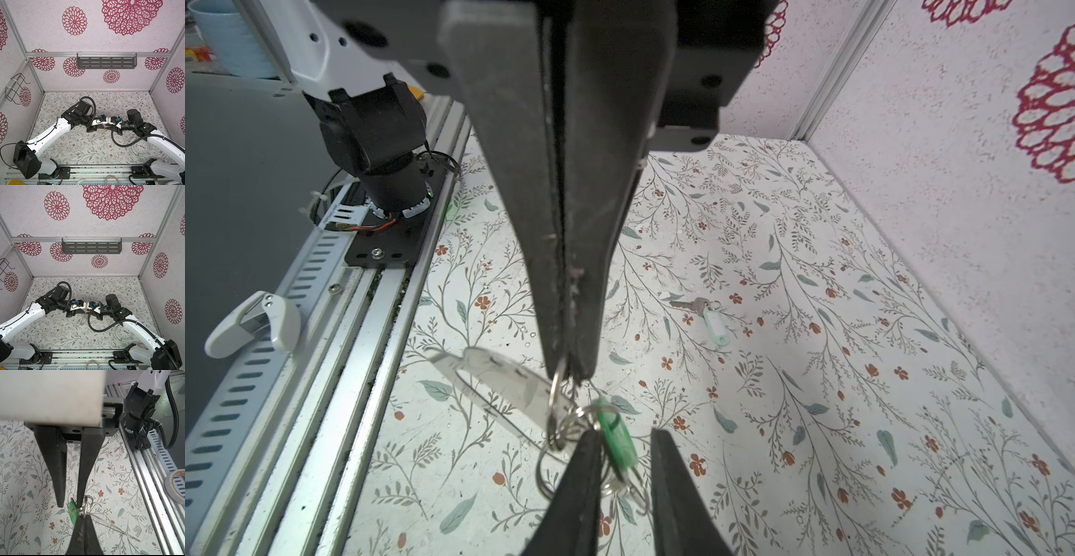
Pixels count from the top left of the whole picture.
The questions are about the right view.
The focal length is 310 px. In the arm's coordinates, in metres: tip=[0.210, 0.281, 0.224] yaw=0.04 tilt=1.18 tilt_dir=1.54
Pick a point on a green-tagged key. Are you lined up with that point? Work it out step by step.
Green-tagged key: at (619, 436)
Where the gripper would land if it went straight down: (621, 451)
Gap right in the picture ≈ -0.001 m
Gap up in the picture ≈ 0.004 m
Picture right, in the arm's axes = (cos(yaw), sin(yaw)) = (cos(0.04), sin(0.04)) = (0.999, 0.040)
Picture up, in the arm's axes = (-sin(yaw), cos(yaw)) = (-0.040, 0.999)
Move = gap right × picture right + gap up × picture up = -0.001 × (0.999, 0.040) + 0.004 × (-0.040, 0.999) = (-0.001, 0.004) m
Target = tip + move = (0.210, 0.281) + (-0.001, 0.004) = (0.209, 0.285) m
Distance to move = √((-0.001)² + 0.004²) = 0.004 m
Lined up (within 0.02 m)? 0.004 < 0.02, so yes
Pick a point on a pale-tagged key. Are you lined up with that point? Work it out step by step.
Pale-tagged key: at (708, 315)
Where the gripper would land if it went straight down: (621, 451)
Gap right in the picture ≈ 0.139 m
Gap up in the picture ≈ 0.185 m
Picture right, in the arm's axes = (cos(yaw), sin(yaw)) = (cos(0.04), sin(0.04)) = (0.999, 0.040)
Picture up, in the arm's axes = (-sin(yaw), cos(yaw)) = (-0.040, 0.999)
Move = gap right × picture right + gap up × picture up = 0.139 × (0.999, 0.040) + 0.185 × (-0.040, 0.999) = (0.131, 0.190) m
Target = tip + move = (0.210, 0.281) + (0.131, 0.190) = (0.341, 0.471) m
Distance to move = √(0.131² + 0.190²) = 0.231 m
Lined up (within 0.02 m)? 0.231 ≥ 0.02, so no
